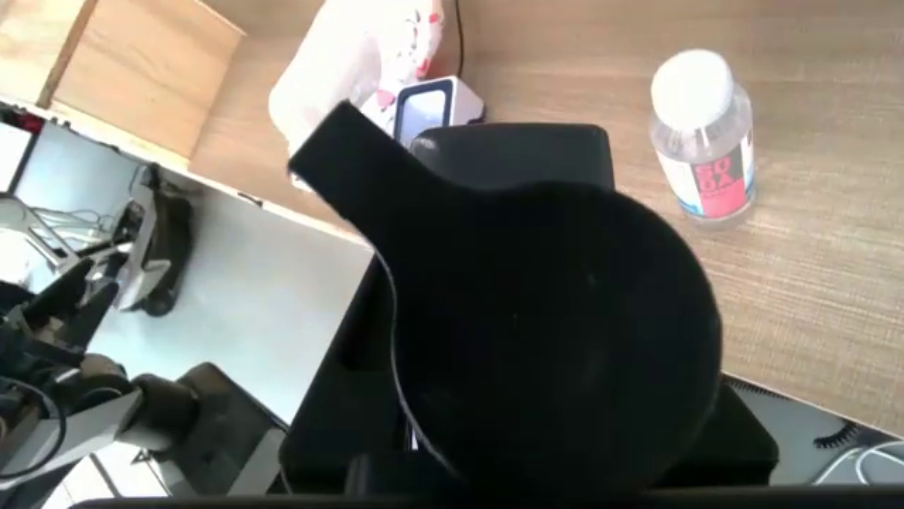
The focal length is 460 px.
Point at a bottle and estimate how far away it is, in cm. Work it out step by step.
Position in the image: (701, 125)
Endpoints: (652, 139), (752, 136)
Span in the image = sqrt((752 - 652)^2 + (139 - 136)^2) = 100 px
True span ≈ 5.5 cm
Depth = focal length * true span / span in the image = 460 * 5.5 / 100 = 25.3 cm
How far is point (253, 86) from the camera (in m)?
0.938
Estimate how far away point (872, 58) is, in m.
0.373
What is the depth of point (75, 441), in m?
0.449
